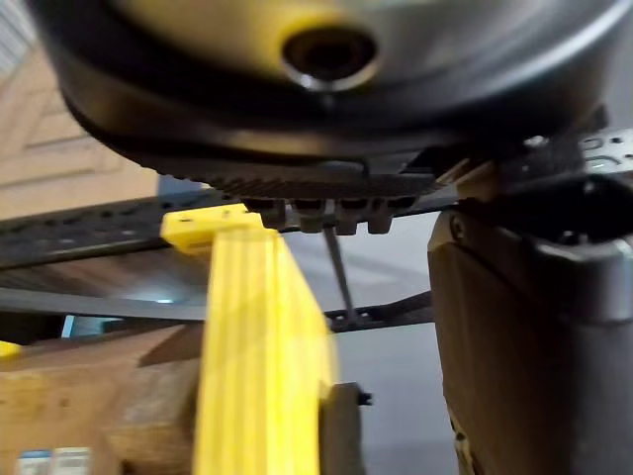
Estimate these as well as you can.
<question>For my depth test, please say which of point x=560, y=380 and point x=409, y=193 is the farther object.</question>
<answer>point x=409, y=193</answer>
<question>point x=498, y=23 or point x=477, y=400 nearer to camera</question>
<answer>point x=498, y=23</answer>
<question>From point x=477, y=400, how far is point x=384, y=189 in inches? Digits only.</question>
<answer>2.5</answer>
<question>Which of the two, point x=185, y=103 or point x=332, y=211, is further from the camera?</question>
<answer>point x=332, y=211</answer>
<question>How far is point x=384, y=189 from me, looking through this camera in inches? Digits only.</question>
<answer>2.9</answer>
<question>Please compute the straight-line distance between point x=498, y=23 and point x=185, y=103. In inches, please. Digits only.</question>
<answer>1.8</answer>
